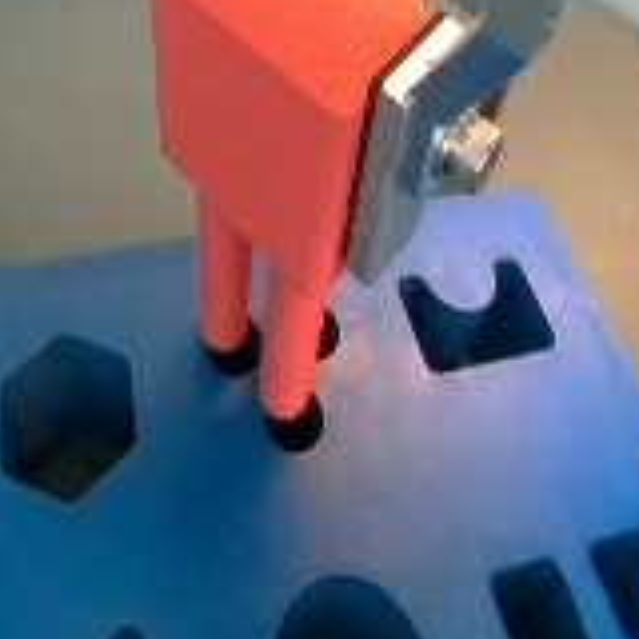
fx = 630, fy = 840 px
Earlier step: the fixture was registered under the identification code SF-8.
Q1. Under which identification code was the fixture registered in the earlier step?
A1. The fixture was registered under the identification code SF-8.

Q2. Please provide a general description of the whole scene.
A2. A metal gripper part with a bolt is positioned against a red block with cylindrical legs, above a blue board. The board has cut-outs of various shapes, including round, hexagonal and notched openings. A plain brownish surface is visible in the background.

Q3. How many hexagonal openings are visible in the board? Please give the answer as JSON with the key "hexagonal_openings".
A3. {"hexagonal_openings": 1}

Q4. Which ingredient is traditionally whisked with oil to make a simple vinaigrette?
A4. Vinegar

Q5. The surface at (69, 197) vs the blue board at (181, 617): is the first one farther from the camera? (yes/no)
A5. Yes.

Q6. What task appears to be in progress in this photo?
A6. A red piece with cylindrical pegs is being lined up with, or fitted into, matching round holes in a blue board.

